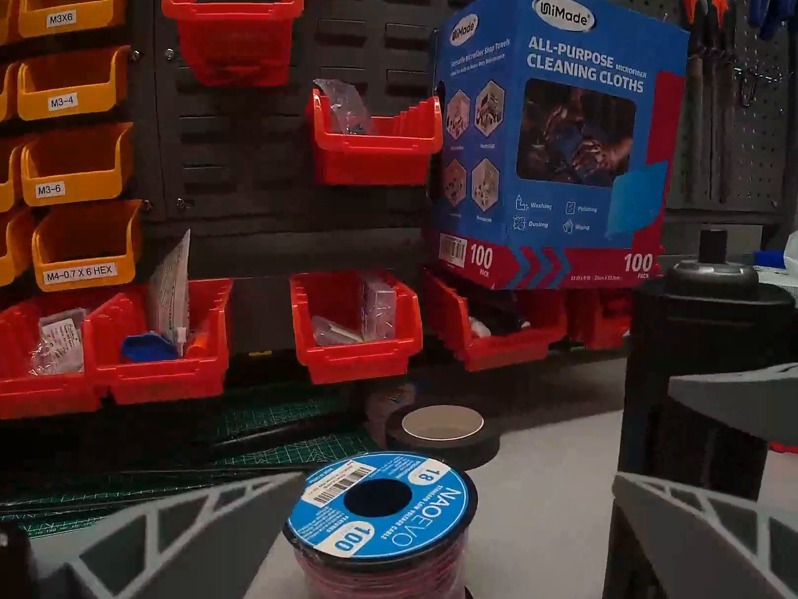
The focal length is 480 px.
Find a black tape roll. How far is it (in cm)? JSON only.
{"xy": [455, 435], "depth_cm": 43.9}
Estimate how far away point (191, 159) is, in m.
0.46
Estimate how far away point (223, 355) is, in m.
0.36
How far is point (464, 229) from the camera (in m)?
0.43
